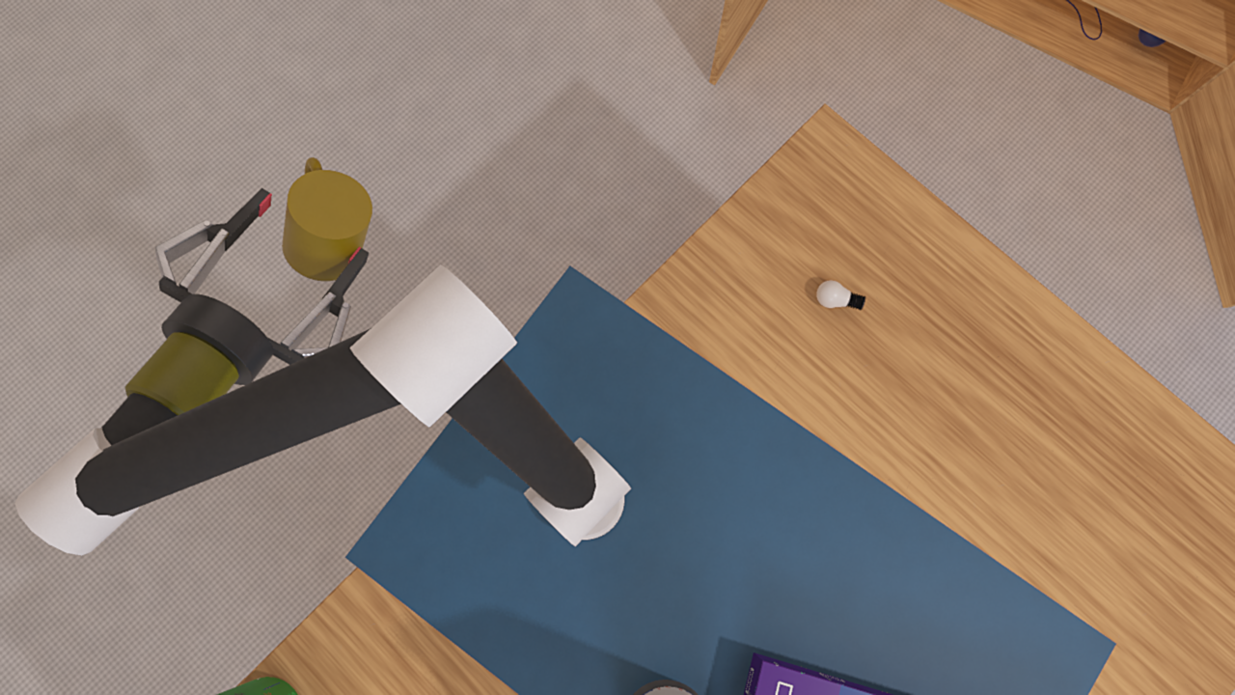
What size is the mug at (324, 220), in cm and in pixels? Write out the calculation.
Physical span ≈ 9.8 cm
Opposite edges: (297, 271), (348, 176)
Span in pixels = √((348 − 297)² + (271 − 176)²) = 108 px
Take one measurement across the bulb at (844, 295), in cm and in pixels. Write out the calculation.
Physical span ≈ 5.1 cm
Opposite edges: (817, 293), (864, 297)
Span in pixels = √((864 − 817)² + (297 − 293)²) = 47 px
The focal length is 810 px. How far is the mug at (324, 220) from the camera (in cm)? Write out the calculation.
Distance from the camera = focal length × physical span / span in pixels = 810 × 9.8 / 108 = 73.5 cm
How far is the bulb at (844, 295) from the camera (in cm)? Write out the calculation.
Distance from the camera = focal length × physical span / span in pixels = 810 × 5.1 / 47 = 87.9 cm
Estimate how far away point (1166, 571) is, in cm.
81.7
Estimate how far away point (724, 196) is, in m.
1.607
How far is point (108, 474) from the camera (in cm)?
53.5
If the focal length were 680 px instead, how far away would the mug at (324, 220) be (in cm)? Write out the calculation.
Distance from the camera = focal length × physical span / span in pixels = 680 × 9.8 / 108 = 61.7 cm
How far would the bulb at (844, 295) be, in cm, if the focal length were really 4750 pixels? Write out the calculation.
Distance from the camera = focal length × physical span / span in pixels = 4750 × 5.1 / 47 = 515.4 cm
